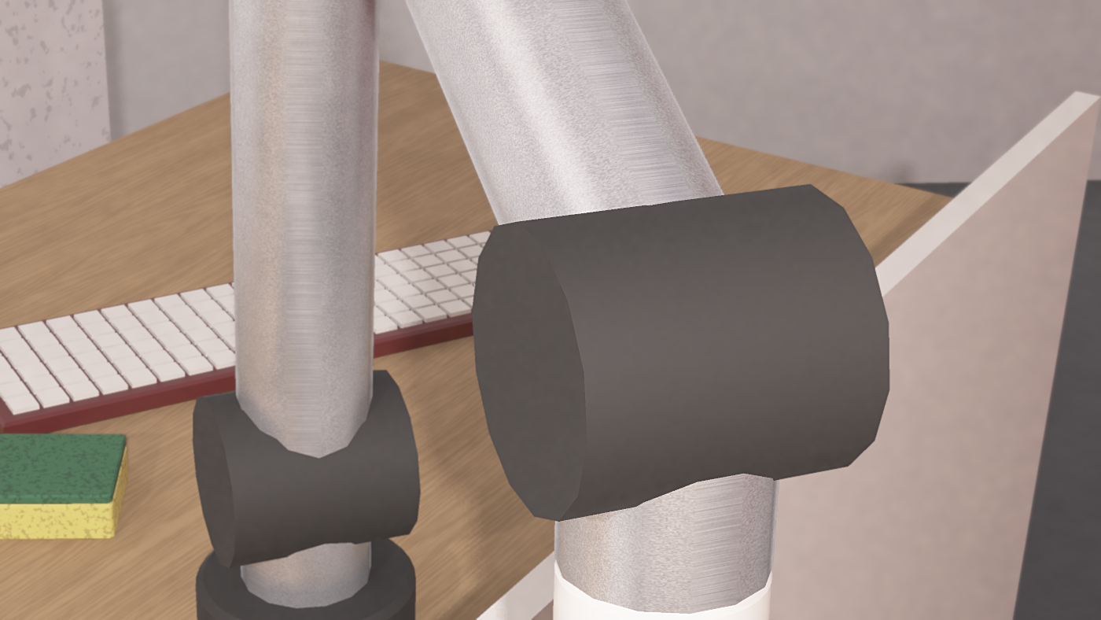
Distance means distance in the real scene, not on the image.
spatial distance the spot at pixel (881, 559) to the spot at pixel (384, 48): 8.9 feet
viewer distance to the spot at pixel (941, 60): 13.4 feet
the spot at pixel (881, 559) depth value: 4.4 feet
measured distance the spot at pixel (941, 60) to the spot at pixel (1094, 278): 1.9 feet
